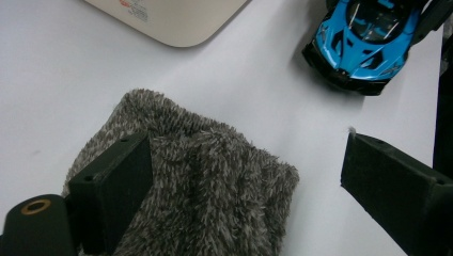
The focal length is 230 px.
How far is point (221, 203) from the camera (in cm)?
10.6
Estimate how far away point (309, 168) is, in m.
0.164
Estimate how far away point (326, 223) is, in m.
0.149
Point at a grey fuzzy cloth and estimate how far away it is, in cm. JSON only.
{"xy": [214, 210], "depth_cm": 10.4}
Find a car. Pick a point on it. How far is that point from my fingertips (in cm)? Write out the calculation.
Where the fingertips would meet: pixel (246, 143), depth: about 11.4 cm
Car: pixel (356, 50), depth: about 16.9 cm
Forward = object depth - fingertip depth = 16.9 - 11.4 = 5.5 cm
Right of the fingertips: about 8.6 cm
Down from the fingertips: about -6.4 cm
Total distance = sqrt(forward^2 + right^2 + down^2) = sqrt(5.5^2 + 8.6^2 + (-6.4)^2) = 12.0 cm
